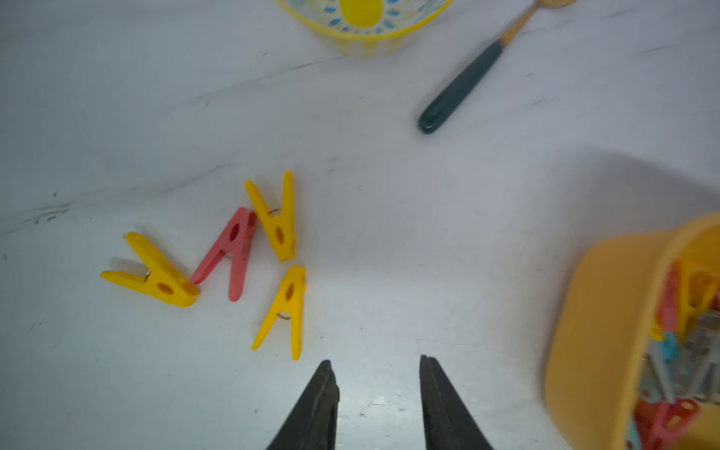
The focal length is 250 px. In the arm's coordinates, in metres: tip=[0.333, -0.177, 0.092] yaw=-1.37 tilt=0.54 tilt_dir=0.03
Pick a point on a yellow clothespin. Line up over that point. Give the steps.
Yellow clothespin: pixel (163, 283)
Spot straight below the gripper: (357, 312)
Error right in the image ~ -0.122 m
Error up in the image ~ 0.021 m
Image right, in the arm's axes = (cos(yaw), sin(yaw)) = (cos(-1.37), sin(-1.37)) = (0.199, -0.980)
Image up, in the arm's axes = (-sin(yaw), cos(yaw)) = (0.980, 0.199)
Move = error right * image right + error up * image up = -0.122 * (0.199, -0.980) + 0.021 * (0.980, 0.199) = (-0.004, 0.124) m
Target = tip + move = (0.333, -0.177) + (-0.004, 0.124) = (0.329, -0.053) m
Distance to move = sqrt((-0.004)**2 + 0.124**2) = 0.124 m
Lined up before moving (within 0.02 m)? 0.124 >= 0.02, so no
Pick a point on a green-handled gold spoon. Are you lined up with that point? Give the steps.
Green-handled gold spoon: pixel (453, 94)
Spot straight below the gripper: (357, 312)
Error right in the image ~ 0.066 m
Error up in the image ~ 0.141 m
Image right, in the arm's axes = (cos(yaw), sin(yaw)) = (cos(-1.37), sin(-1.37)) = (0.199, -0.980)
Image up, in the arm's axes = (-sin(yaw), cos(yaw)) = (0.980, 0.199)
Move = error right * image right + error up * image up = 0.066 * (0.199, -0.980) + 0.141 * (0.980, 0.199) = (0.151, -0.037) m
Target = tip + move = (0.333, -0.177) + (0.151, -0.037) = (0.484, -0.214) m
Distance to move = sqrt(0.151**2 + (-0.037)**2) = 0.155 m
Lined up (within 0.02 m)? 0.155 >= 0.02, so no
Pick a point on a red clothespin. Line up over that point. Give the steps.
Red clothespin: pixel (233, 242)
Spot straight below the gripper: (357, 312)
Error right in the image ~ -0.079 m
Error up in the image ~ 0.045 m
Image right, in the arm's axes = (cos(yaw), sin(yaw)) = (cos(-1.37), sin(-1.37)) = (0.199, -0.980)
Image up, in the arm's axes = (-sin(yaw), cos(yaw)) = (0.980, 0.199)
Move = error right * image right + error up * image up = -0.079 * (0.199, -0.980) + 0.045 * (0.980, 0.199) = (0.028, 0.086) m
Target = tip + move = (0.333, -0.177) + (0.028, 0.086) = (0.361, -0.091) m
Distance to move = sqrt(0.028**2 + 0.086**2) = 0.090 m
Lined up before moving (within 0.02 m)? 0.090 >= 0.02, so no
